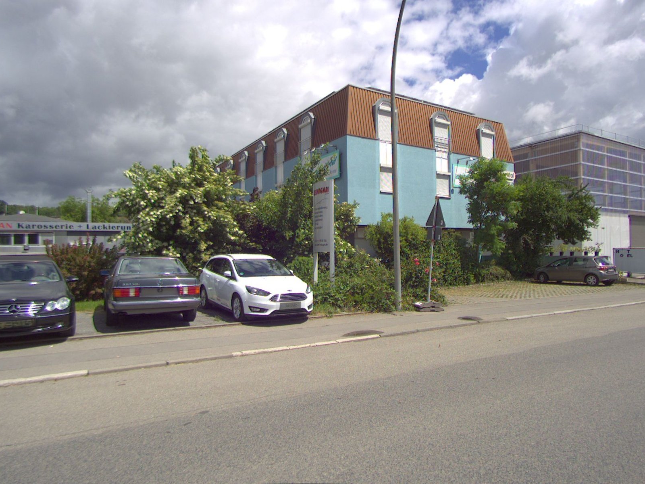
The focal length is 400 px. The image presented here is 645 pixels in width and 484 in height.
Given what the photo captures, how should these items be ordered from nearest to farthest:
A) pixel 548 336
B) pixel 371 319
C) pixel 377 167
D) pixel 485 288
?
pixel 548 336
pixel 371 319
pixel 485 288
pixel 377 167

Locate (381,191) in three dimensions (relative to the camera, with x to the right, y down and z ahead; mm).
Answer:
(3449, -2854, 23546)

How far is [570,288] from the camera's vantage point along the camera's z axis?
17025 mm

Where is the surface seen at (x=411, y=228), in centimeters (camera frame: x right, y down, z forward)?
(438, -67, 1984)

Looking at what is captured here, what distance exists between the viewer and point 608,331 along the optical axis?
26.0 feet

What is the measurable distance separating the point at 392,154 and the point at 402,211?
13.9 m

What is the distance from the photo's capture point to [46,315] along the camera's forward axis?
20.9ft

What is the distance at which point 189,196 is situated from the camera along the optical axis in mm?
13670

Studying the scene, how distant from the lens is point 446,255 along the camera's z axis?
21765 mm

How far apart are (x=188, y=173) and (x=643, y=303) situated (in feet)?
50.6

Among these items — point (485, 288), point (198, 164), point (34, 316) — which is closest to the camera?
point (34, 316)

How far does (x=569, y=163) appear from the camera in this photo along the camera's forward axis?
1705 inches

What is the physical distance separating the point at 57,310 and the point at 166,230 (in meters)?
6.97

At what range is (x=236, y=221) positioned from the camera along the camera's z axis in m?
14.1

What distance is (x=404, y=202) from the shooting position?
24.5 meters

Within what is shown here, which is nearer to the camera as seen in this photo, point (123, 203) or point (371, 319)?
point (371, 319)

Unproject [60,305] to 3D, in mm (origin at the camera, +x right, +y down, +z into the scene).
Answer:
(-4431, 1039, 6554)

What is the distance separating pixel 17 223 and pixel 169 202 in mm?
22217

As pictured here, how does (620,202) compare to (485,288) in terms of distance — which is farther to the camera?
(620,202)

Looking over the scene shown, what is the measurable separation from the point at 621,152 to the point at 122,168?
152 ft

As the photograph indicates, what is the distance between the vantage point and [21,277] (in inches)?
274

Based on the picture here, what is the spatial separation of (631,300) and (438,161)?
15.0 m

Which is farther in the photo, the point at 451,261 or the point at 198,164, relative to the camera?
the point at 451,261
